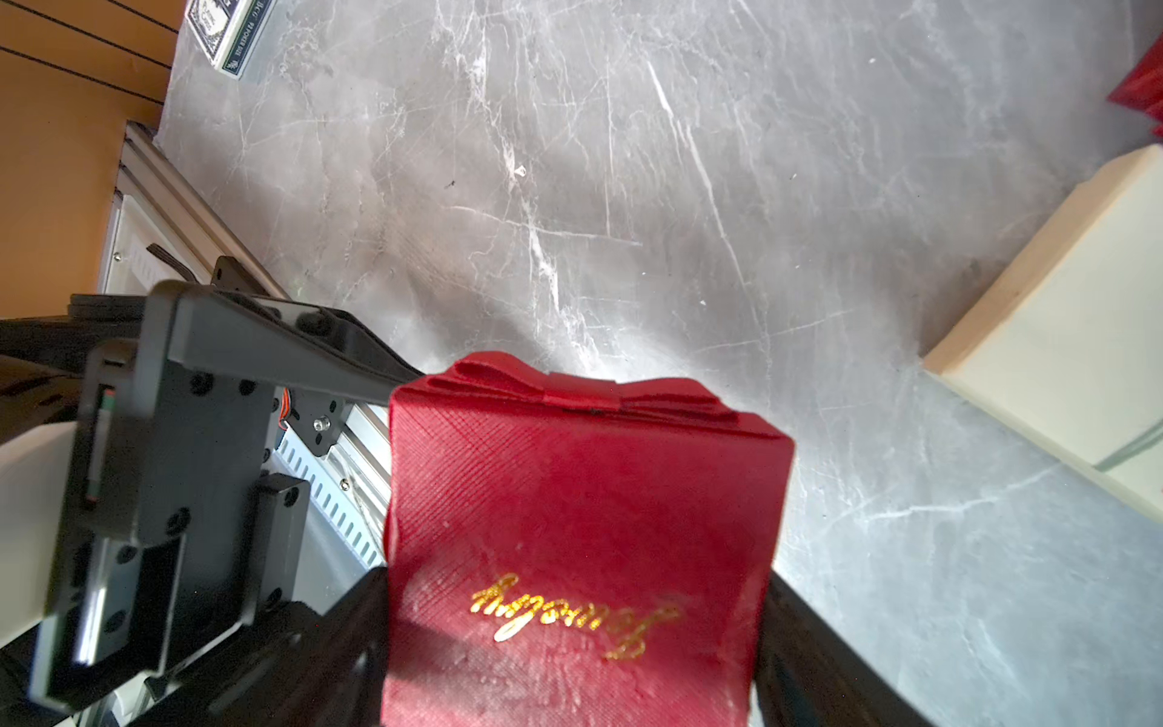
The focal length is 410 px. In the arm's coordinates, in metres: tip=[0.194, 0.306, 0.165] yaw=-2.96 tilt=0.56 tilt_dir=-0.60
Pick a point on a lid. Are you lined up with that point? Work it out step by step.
Lid: pixel (585, 491)
Where the gripper would land: (571, 587)
Gap right in the picture ≈ 0.006 m
Gap up in the picture ≈ 0.025 m
Picture right, in the arm's axes = (cos(yaw), sin(yaw)) = (cos(-2.96), sin(-2.96)) = (-0.984, -0.181)
Picture up, in the arm's axes = (-sin(yaw), cos(yaw)) = (0.181, -0.984)
Move = gap right · picture right + gap up · picture up = 0.006 · (-0.984, -0.181) + 0.025 · (0.181, -0.984) = (-0.001, -0.026) m
Target = tip + move = (0.194, 0.306) + (-0.001, -0.026) = (0.193, 0.280) m
Distance to move = √((-0.001)² + (-0.026)²) = 0.026 m
Lined up (within 0.02 m)? 0.026 ≥ 0.02, so no
